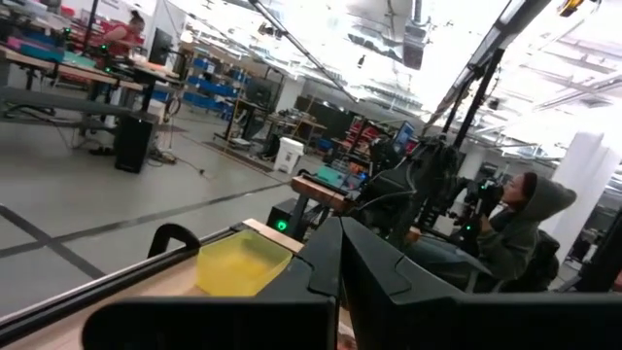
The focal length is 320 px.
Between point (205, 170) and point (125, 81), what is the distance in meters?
1.43

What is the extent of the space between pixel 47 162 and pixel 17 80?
1.33 metres

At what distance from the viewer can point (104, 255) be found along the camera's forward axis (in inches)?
74.61

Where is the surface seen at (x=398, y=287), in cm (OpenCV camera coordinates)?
(1.7, 2.1, 6.0)

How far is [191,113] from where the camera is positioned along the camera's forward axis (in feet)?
19.19

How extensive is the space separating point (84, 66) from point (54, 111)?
2.579 feet

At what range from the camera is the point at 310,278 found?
2.51 inches

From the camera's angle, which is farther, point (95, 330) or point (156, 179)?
point (156, 179)

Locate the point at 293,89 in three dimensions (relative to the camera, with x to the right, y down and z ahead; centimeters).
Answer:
(-36.7, -161.1, 579.3)

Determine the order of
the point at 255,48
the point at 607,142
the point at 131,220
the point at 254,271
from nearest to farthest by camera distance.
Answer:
1. the point at 254,271
2. the point at 131,220
3. the point at 607,142
4. the point at 255,48

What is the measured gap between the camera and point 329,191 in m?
1.89

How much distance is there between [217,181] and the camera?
4038mm

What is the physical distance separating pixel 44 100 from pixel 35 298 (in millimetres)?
2229

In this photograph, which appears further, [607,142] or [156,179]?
[607,142]

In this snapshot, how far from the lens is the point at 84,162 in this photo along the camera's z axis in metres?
3.09

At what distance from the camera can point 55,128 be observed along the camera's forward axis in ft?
11.87

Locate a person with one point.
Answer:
(514, 233)

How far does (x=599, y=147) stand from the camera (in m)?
3.94
